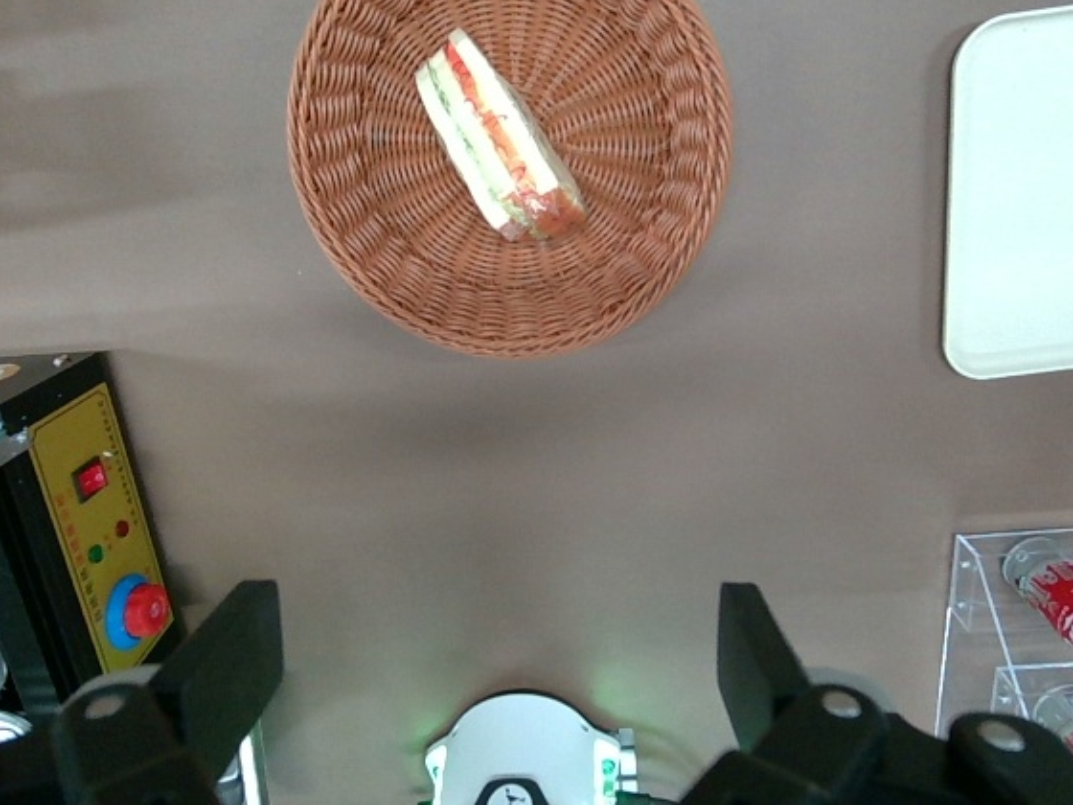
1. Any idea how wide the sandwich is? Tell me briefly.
Best guess: 51 millimeters.
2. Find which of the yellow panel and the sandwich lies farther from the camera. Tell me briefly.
Probably the yellow panel.
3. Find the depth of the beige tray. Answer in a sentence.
Its depth is about 540 millimeters.
